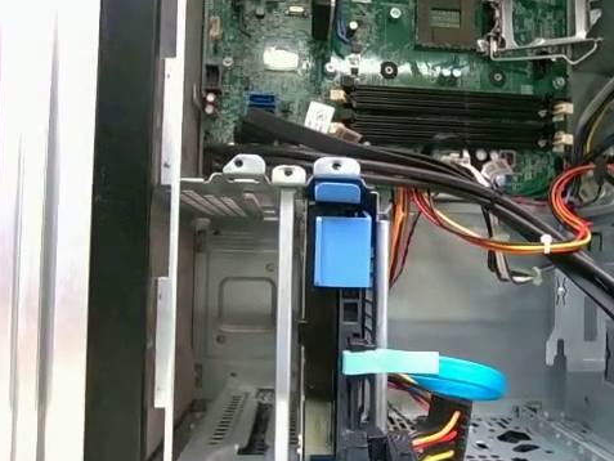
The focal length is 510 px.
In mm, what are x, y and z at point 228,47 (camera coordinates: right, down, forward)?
(-50, -118, 337)

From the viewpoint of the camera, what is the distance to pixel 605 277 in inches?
9.35

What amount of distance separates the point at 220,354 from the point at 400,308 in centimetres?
12.4

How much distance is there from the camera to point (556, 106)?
323 mm

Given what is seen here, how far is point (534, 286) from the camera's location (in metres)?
0.348

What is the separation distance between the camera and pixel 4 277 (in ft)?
1.120

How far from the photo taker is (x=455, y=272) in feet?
1.143

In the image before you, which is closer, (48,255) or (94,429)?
(94,429)

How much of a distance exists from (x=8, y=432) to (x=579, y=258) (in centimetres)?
36.1

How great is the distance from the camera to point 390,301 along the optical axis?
1.131 feet

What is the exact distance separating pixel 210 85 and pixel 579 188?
24.9 centimetres

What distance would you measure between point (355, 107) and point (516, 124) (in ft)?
0.357

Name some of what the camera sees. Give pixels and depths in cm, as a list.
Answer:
- disk [343,260]: 19.0 cm

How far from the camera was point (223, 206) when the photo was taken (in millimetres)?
279

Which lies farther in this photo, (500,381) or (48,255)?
(48,255)

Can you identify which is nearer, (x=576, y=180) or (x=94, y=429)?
(x=94, y=429)

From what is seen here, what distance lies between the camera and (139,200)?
17.3 cm

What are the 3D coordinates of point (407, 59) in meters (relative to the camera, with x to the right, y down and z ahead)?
(0.067, -0.113, 0.339)
